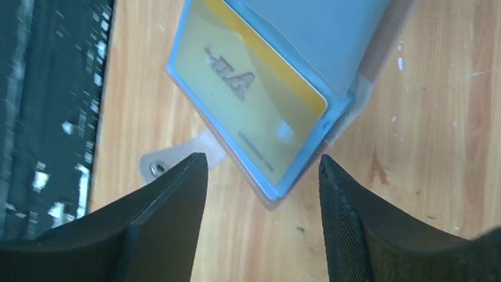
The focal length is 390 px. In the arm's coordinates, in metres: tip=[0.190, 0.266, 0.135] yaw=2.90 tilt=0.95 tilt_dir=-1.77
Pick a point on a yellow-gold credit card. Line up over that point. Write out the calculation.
Yellow-gold credit card: pixel (255, 89)
Where the gripper would land: (263, 161)
Offset right in the picture ≈ -0.002 m
Offset up in the picture ≈ 0.029 m
Picture right, in the arm's axes = (cos(yaw), sin(yaw)) = (cos(2.90), sin(2.90)) = (-0.971, 0.239)
Picture up, in the arm's axes = (-sin(yaw), cos(yaw)) = (-0.239, -0.971)
Move = offset right × picture right + offset up × picture up = -0.002 × (-0.971, 0.239) + 0.029 × (-0.239, -0.971) = (-0.005, -0.029) m
New position = tip + move = (0.190, 0.266) + (-0.005, -0.029) = (0.185, 0.237) m
Distance to move = √((-0.005)² + (-0.029)²) = 0.029 m
Lined up before moving (within 0.02 m)? 0.029 ≥ 0.02, so no
